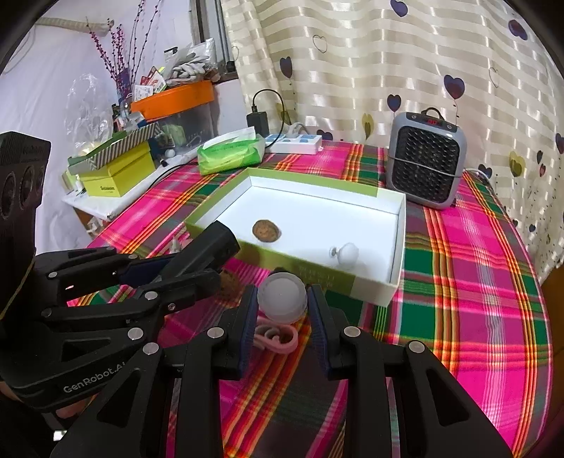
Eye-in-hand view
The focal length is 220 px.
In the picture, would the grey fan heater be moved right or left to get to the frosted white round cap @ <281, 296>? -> Left
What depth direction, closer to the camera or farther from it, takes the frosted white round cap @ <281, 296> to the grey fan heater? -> Farther
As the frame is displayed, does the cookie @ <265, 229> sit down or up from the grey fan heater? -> Down
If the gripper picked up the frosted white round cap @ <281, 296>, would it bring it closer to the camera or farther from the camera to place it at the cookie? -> Farther
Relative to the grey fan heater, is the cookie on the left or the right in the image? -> Left
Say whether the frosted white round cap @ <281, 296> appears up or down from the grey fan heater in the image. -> Down
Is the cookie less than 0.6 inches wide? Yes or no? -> No
